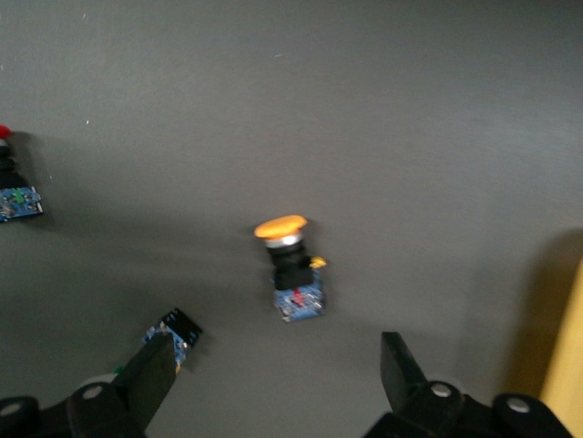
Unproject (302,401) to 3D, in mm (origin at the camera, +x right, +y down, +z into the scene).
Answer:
(8, 161, 312)

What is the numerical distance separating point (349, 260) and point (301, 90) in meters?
0.140

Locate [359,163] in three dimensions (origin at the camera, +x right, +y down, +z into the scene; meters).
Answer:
(0.051, -0.044, 0.278)

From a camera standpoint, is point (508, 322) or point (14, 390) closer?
point (508, 322)

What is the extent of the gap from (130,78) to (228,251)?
161mm

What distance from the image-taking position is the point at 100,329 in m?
0.318

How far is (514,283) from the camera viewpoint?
0.915 feet

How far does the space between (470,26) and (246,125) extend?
0.596 ft

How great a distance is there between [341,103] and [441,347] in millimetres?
215

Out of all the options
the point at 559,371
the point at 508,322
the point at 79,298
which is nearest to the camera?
the point at 559,371

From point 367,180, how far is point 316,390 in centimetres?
18.7

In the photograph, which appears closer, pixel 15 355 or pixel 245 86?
pixel 245 86

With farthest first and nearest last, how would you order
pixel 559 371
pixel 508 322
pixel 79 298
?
1. pixel 79 298
2. pixel 508 322
3. pixel 559 371

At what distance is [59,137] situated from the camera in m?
0.296

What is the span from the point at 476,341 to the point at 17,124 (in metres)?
0.427

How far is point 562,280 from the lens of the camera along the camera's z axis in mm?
275

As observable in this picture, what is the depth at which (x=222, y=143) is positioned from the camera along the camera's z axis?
285mm

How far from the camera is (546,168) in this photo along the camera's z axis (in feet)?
0.870

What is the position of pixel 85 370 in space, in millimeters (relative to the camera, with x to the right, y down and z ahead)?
(-195, 139, 325)

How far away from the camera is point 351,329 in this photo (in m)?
0.298

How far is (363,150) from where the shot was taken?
0.905 ft

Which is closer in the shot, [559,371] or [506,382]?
[559,371]

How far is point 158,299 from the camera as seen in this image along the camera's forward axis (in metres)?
0.309
